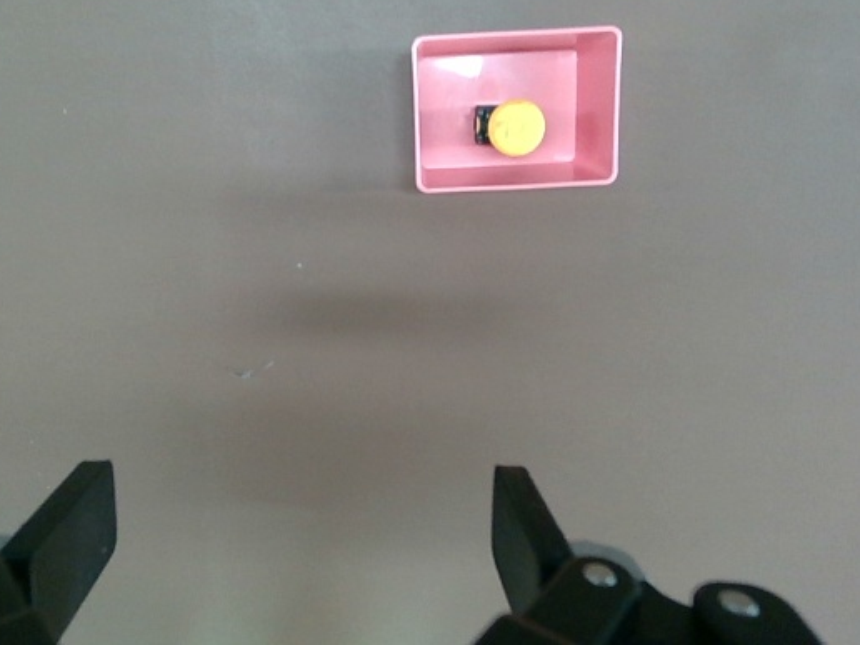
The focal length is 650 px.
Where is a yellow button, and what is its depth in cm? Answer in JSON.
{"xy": [517, 120], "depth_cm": 44.4}
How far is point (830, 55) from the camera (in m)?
0.507
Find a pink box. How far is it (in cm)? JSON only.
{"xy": [560, 69], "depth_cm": 51.2}
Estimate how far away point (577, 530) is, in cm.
60.2
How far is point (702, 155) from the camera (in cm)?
52.6
